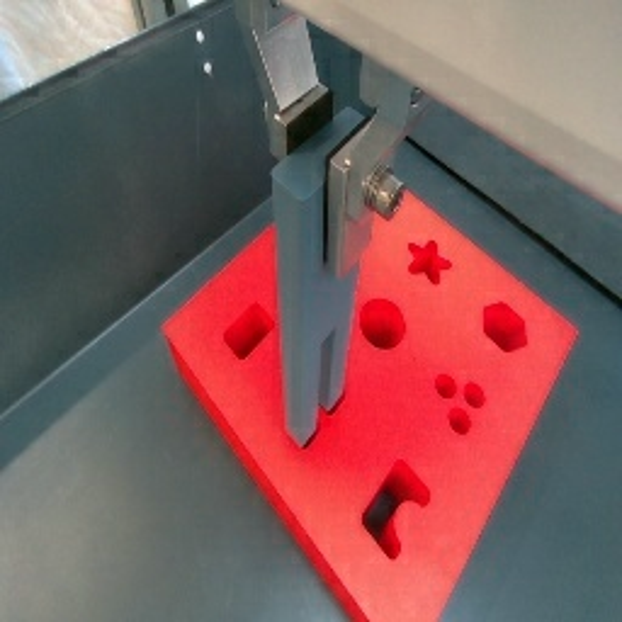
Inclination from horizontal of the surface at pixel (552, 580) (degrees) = 0
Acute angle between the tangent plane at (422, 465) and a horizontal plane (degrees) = 1
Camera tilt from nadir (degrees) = 35
